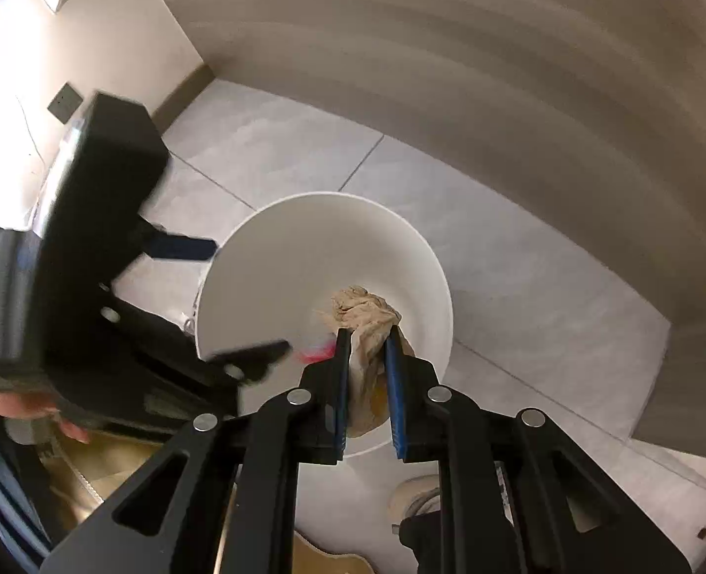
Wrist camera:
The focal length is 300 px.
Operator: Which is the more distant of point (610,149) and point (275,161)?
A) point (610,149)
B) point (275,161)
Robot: B
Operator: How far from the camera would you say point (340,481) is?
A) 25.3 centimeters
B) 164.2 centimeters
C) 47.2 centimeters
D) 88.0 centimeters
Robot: C
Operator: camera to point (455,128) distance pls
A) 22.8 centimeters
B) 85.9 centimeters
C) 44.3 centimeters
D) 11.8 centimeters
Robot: C
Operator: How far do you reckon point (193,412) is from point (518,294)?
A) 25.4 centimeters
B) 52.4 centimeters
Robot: B
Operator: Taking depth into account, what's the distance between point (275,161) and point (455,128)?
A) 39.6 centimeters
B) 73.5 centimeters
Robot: A
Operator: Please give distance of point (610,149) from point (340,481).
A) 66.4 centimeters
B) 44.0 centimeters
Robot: A
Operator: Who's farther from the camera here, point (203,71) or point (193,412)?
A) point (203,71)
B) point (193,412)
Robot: A
